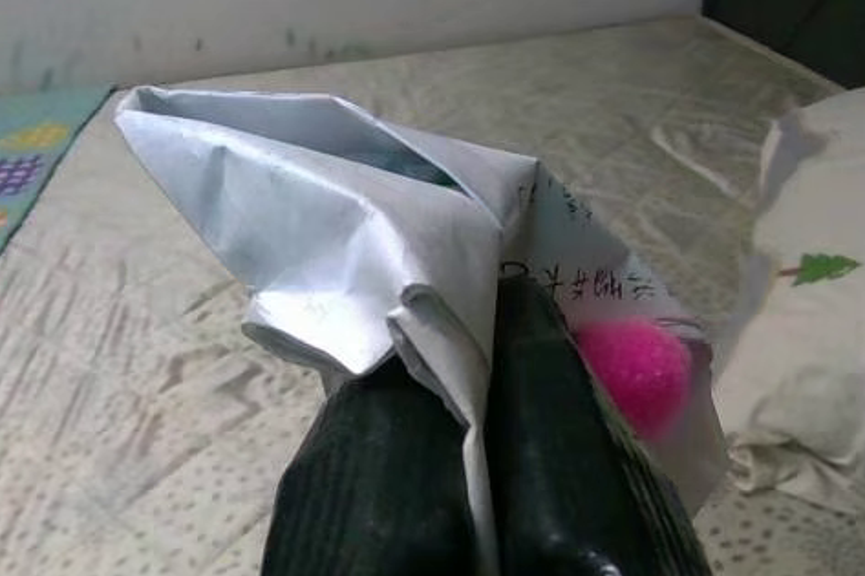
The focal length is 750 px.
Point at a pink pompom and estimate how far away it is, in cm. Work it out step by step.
Pixel: (640, 362)
Edges: (611, 323), (680, 415)
Size in pixels = sqrt((680 - 611)^2 + (415 - 323)^2) = 115 px
Physical size: about 1.7 cm
Distance from the camera = focal length * physical size / size in pixels = 750 * 1.7 / 115 = 11.1 cm
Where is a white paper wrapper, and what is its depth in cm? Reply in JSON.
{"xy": [370, 231], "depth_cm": 7.4}
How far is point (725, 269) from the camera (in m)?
0.770
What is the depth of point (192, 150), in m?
0.089
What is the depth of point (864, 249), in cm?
54.6
